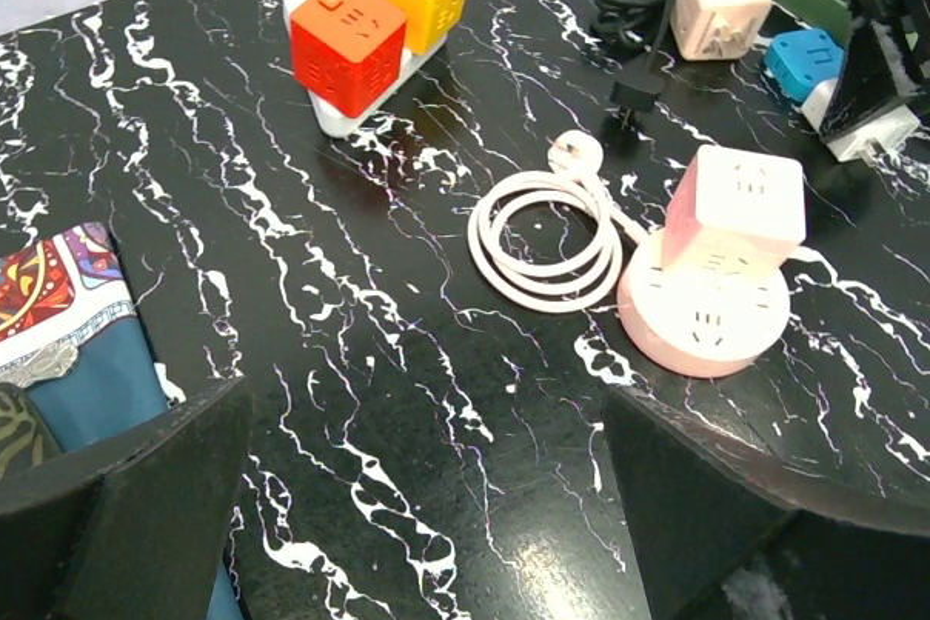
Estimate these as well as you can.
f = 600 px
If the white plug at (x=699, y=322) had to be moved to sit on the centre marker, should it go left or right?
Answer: Left
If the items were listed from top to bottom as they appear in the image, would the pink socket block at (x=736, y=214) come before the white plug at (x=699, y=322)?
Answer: Yes
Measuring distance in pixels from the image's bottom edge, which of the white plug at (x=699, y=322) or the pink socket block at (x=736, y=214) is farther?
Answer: The pink socket block
